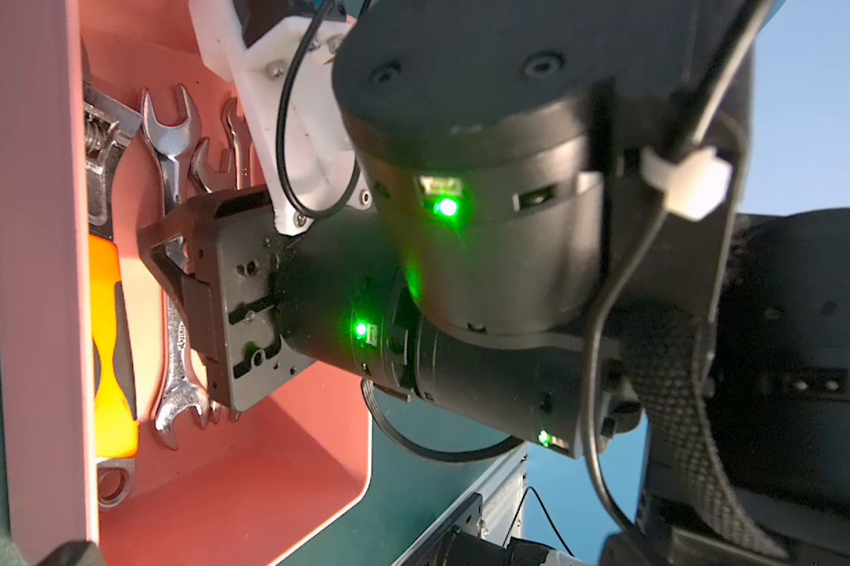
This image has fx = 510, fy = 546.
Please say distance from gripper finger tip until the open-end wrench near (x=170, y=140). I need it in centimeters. about 20.1 centimetres
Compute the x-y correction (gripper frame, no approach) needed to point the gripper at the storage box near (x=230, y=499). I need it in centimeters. left: 6.4 centimetres, down: 13.8 centimetres
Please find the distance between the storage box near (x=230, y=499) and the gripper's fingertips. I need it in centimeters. about 18.7 centimetres
